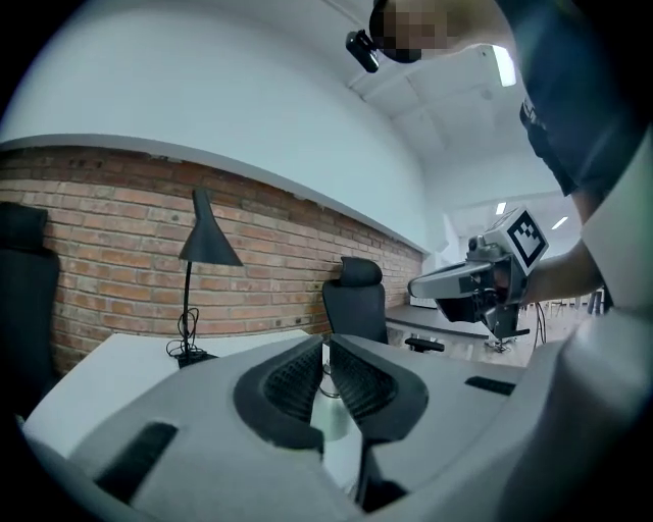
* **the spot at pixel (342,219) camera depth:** 39.3 in
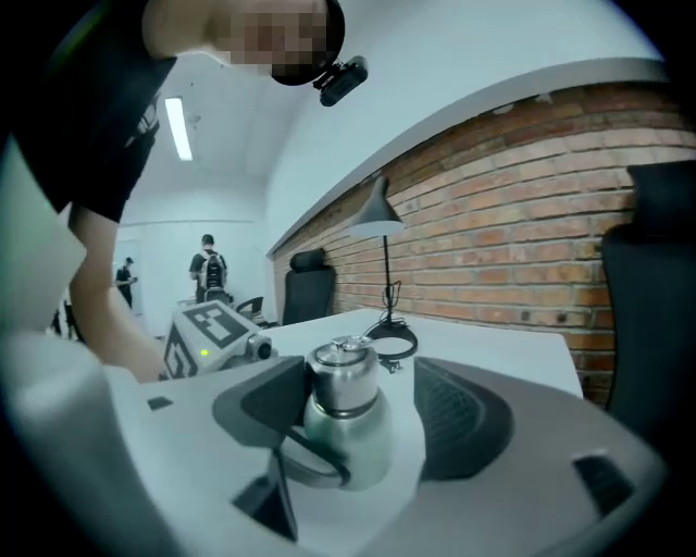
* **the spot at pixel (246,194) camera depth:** 119.5 in
